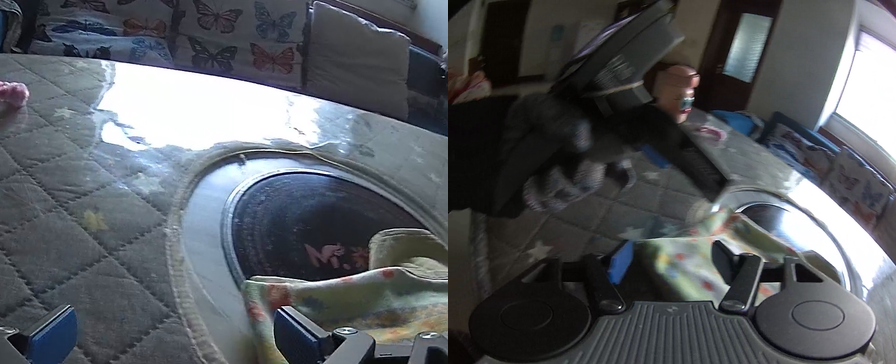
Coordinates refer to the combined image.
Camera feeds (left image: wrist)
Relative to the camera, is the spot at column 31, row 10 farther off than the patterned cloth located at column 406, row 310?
Yes.
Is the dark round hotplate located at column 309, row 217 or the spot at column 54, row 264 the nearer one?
That's the spot at column 54, row 264.
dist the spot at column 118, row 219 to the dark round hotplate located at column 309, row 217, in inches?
roughly 6.0 in
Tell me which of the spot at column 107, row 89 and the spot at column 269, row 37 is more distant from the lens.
The spot at column 269, row 37 is the more distant one.
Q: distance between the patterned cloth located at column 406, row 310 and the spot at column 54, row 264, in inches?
Somewhere around 8.7 in.
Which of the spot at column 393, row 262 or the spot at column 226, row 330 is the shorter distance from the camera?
The spot at column 226, row 330 is closest.
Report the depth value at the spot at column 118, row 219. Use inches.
Close to 9.5 in.
